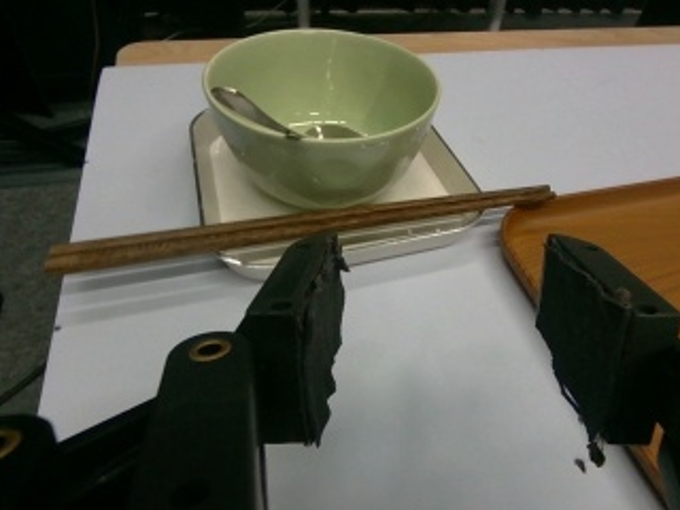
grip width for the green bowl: 10 cm
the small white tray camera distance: 26 cm
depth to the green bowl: 29 cm
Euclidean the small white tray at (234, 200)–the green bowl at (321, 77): 10 cm
